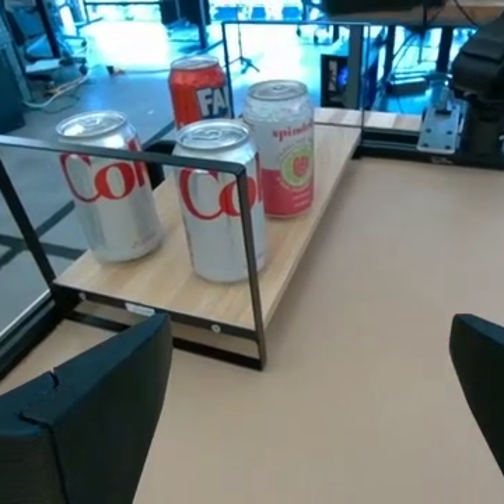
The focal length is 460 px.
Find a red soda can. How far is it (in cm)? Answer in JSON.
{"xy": [196, 70], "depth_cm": 48.0}
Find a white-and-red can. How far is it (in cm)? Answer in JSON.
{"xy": [276, 105], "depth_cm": 39.5}
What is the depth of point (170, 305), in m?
0.367
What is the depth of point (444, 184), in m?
0.590
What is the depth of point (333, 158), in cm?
58.1
